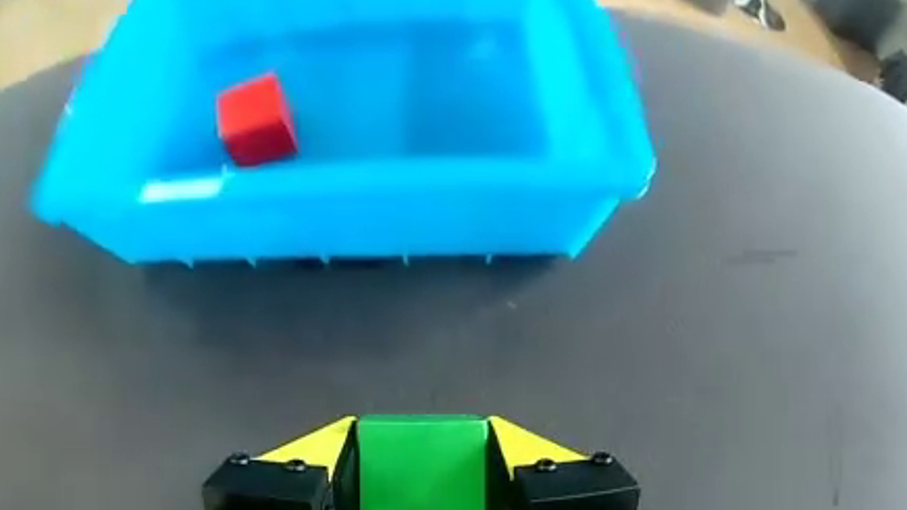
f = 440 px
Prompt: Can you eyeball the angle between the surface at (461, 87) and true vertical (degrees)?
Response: about 89°

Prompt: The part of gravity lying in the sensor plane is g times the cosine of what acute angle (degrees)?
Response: about 68°

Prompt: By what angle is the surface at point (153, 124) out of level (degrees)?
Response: about 87°

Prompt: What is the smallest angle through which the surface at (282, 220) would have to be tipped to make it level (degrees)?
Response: about 84°

